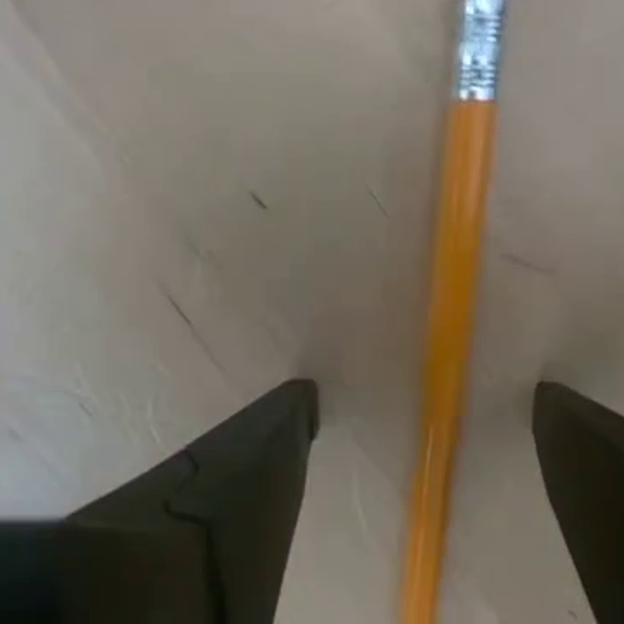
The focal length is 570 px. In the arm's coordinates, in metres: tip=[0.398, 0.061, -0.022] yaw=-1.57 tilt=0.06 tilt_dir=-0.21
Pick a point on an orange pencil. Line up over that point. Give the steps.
Orange pencil: pixel (448, 302)
Going straight down, the gripper lands at: (421, 404)
Gap right in the picture ≈ 0.003 m
Gap up in the picture ≈ 0.024 m
Picture right, in the arm's axes = (cos(yaw), sin(yaw)) = (cos(-1.57), sin(-1.57)) = (0.001, -1.000)
Picture up, in the arm's axes = (-sin(yaw), cos(yaw)) = (1.000, 0.001)
Move = gap right × picture right + gap up × picture up = 0.003 × (0.001, -1.000) + 0.024 × (1.000, 0.001) = (0.024, -0.003) m
Goal = tip + move = (0.398, 0.061) + (0.024, -0.003) = (0.422, 0.058) m
Distance to move = √(0.024² + (-0.003)²) = 0.024 m
Lined up already (within 0.02 m)? 0.024 ≥ 0.02, so no
